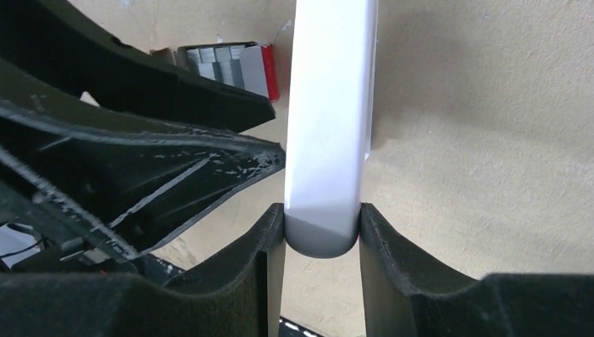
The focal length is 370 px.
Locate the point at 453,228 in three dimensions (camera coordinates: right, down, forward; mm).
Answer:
(93, 36, 208)

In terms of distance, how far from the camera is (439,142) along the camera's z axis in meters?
0.195

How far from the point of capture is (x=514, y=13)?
0.156 m

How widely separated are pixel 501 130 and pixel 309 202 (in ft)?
0.373

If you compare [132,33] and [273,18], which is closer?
[273,18]

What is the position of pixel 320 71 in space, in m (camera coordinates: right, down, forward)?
(0.008, -0.033, 0.125)

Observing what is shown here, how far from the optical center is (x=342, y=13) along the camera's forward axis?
12.3cm

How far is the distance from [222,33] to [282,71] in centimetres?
5.1

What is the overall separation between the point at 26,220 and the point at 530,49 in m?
0.225

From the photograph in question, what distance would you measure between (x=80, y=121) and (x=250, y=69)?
11.3cm

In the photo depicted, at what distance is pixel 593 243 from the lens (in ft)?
0.562

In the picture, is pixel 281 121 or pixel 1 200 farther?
pixel 281 121

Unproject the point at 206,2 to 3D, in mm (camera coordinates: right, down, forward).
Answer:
(-58, -107, 241)

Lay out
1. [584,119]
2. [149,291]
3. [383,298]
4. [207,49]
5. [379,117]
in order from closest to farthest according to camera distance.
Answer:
[149,291] < [383,298] < [584,119] < [379,117] < [207,49]

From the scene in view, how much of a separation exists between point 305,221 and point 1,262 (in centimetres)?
41.2

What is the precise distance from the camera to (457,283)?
2.66 inches

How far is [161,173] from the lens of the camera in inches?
6.16

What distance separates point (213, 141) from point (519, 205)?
0.523ft

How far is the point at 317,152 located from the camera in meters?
0.127

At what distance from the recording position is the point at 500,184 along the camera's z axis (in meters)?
0.185

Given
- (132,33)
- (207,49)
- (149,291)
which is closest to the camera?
(149,291)

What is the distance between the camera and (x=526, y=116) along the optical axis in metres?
0.168

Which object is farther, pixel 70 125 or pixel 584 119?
pixel 584 119
